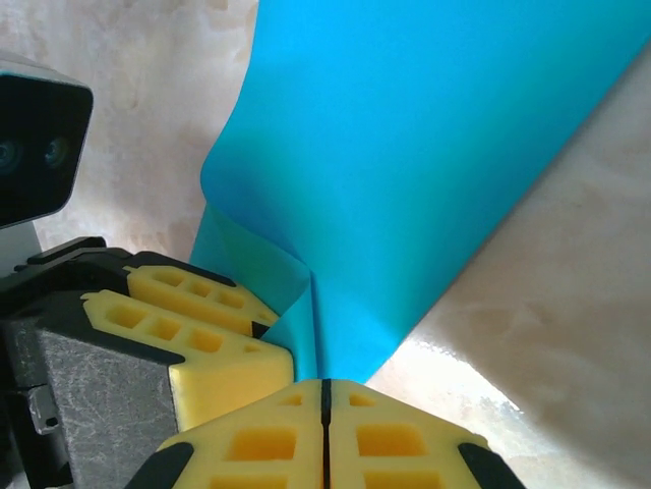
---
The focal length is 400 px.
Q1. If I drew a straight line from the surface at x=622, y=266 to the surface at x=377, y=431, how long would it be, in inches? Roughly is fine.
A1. 2 in

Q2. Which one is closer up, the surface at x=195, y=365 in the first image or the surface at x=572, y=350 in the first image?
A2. The surface at x=572, y=350 in the first image

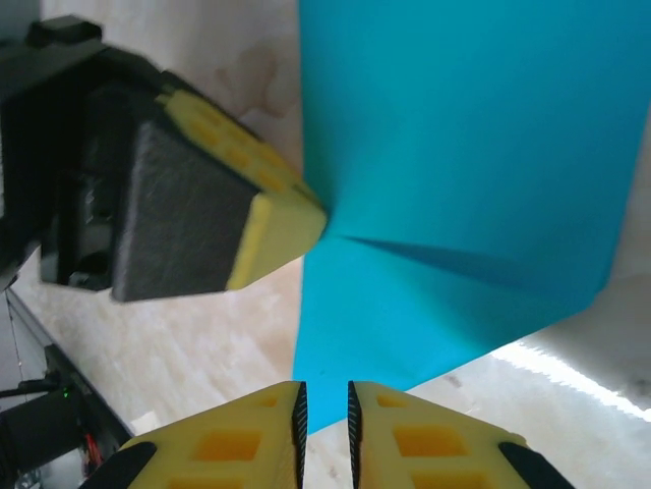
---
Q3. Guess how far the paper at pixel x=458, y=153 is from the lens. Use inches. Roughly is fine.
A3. 4 in

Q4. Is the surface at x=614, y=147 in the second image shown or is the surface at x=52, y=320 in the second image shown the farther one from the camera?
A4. The surface at x=52, y=320 in the second image shown

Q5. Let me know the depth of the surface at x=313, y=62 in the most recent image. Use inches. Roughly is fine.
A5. 5 in

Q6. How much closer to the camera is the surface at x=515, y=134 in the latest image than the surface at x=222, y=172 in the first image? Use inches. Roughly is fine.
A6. 2 in

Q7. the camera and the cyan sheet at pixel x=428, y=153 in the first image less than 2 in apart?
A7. Nope

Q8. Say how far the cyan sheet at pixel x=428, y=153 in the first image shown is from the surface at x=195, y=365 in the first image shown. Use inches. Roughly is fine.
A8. 3 in

